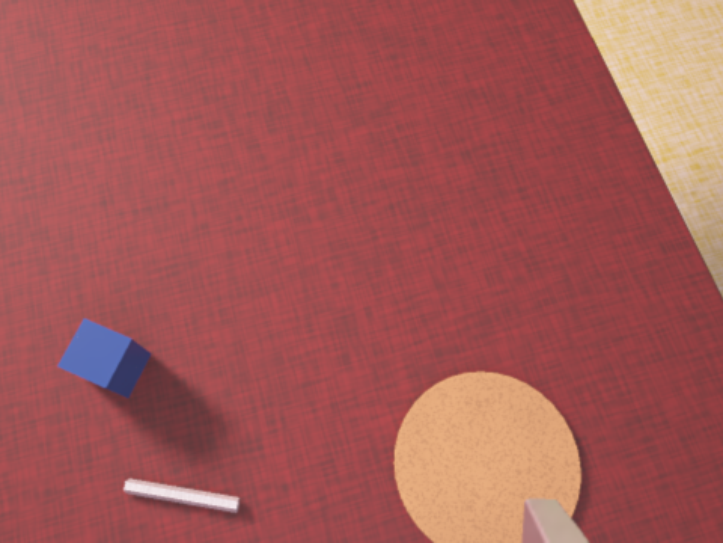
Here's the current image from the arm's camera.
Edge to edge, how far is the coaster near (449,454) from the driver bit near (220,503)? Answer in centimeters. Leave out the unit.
8
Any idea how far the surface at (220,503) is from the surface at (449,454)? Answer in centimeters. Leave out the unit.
13
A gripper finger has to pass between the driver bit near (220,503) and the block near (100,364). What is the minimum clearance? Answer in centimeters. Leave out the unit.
4
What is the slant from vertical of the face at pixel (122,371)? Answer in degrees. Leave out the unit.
1
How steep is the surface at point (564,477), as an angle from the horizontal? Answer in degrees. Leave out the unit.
0
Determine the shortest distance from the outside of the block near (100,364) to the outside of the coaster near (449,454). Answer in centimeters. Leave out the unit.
15
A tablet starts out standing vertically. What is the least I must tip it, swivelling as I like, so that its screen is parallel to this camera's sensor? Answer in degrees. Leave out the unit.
71
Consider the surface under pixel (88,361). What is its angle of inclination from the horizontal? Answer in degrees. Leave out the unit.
0
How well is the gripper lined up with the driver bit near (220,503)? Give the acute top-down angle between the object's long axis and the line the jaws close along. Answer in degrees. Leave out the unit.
9
